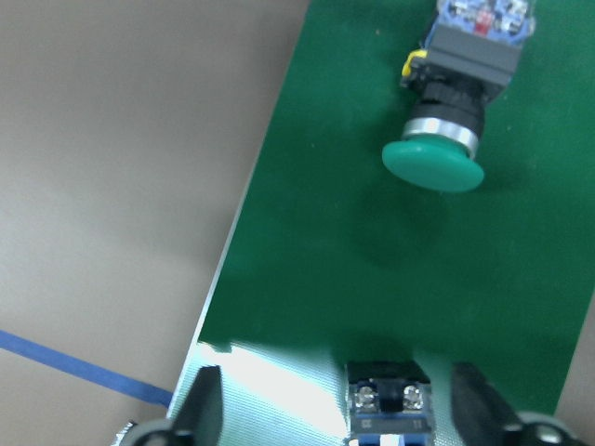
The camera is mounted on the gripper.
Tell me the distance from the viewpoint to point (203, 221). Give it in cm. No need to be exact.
about 25cm
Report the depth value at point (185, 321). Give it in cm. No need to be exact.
about 25cm
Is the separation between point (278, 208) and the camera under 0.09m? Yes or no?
no
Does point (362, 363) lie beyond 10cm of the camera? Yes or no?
yes
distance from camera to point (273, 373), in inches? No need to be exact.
about 7in
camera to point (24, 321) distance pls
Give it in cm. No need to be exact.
about 26cm
